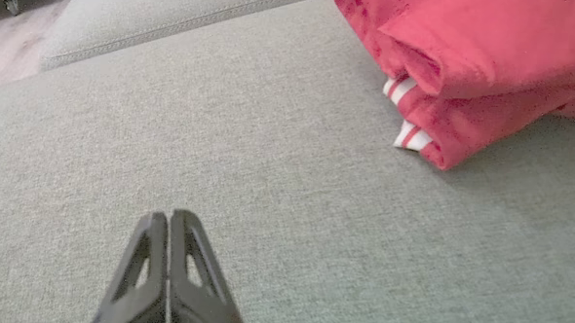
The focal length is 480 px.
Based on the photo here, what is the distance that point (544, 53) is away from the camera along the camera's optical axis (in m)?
0.207

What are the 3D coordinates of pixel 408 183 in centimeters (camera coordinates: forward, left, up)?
(22.3, -4.9, -1.0)

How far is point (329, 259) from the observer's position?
0.195 m

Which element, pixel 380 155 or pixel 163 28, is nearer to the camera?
pixel 380 155

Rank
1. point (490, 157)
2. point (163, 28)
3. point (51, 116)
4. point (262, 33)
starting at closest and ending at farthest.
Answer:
point (490, 157), point (51, 116), point (262, 33), point (163, 28)

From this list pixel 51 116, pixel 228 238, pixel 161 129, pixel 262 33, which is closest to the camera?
pixel 228 238

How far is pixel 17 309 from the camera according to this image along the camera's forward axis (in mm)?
183

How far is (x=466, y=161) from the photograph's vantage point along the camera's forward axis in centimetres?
23.1

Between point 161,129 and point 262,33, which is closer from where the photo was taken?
point 161,129

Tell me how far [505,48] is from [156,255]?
0.171 meters

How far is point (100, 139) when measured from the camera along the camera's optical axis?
27.8 cm

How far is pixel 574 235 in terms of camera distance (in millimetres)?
197

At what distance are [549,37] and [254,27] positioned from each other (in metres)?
0.241

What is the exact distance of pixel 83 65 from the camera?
41.5 cm

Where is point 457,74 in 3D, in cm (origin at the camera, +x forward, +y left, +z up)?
(19.5, -5.9, 3.1)

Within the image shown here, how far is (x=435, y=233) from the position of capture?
0.660 ft

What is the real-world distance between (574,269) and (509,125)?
6.1 centimetres

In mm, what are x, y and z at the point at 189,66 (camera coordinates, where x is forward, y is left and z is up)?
(348, 71, 70)

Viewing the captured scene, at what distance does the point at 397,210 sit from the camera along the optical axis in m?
0.212

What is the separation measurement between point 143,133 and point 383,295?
0.163m

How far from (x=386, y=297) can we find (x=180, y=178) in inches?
4.41

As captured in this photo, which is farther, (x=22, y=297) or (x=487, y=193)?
(x=487, y=193)

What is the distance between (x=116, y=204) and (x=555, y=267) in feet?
0.586
